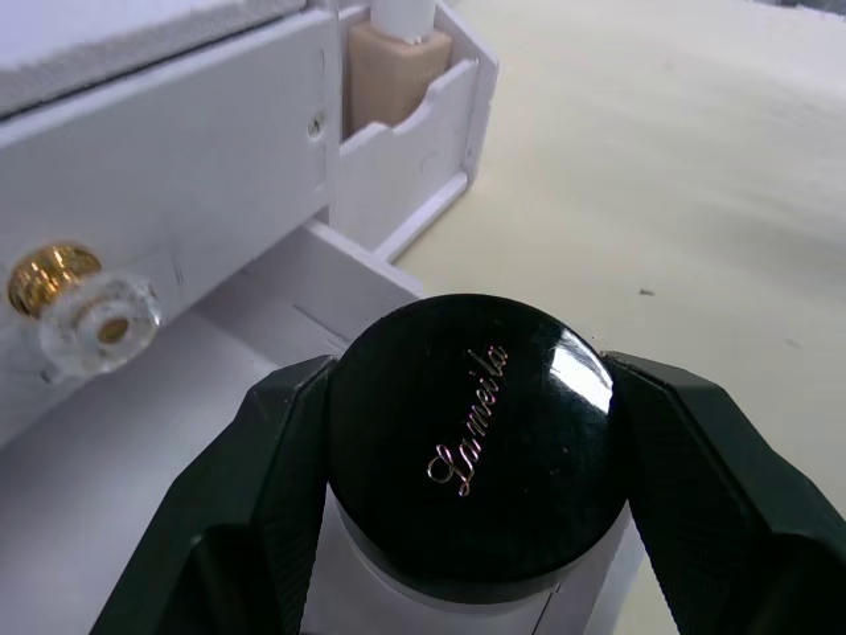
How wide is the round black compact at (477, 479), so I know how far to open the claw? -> 4.4 centimeters
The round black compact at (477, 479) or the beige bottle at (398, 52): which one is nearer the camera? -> The round black compact
